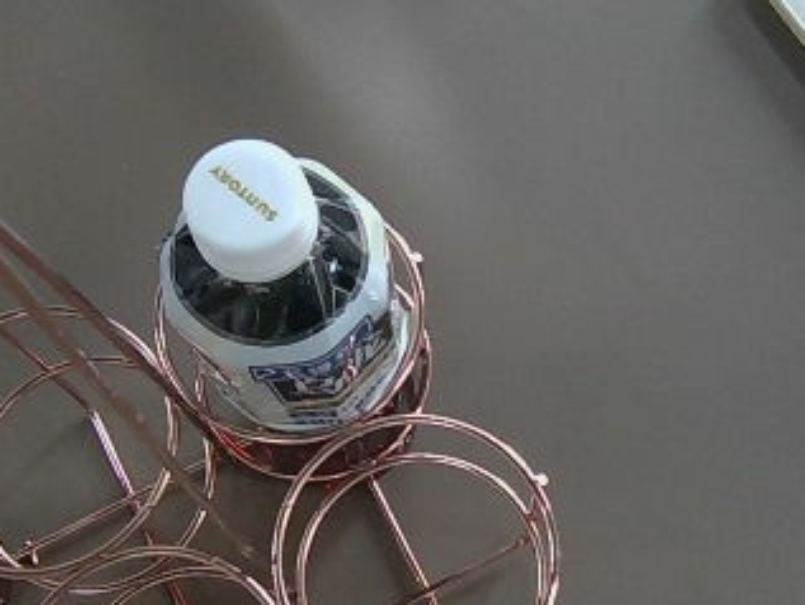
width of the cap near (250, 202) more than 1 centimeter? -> Yes.
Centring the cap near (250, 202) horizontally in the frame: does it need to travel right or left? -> Right.
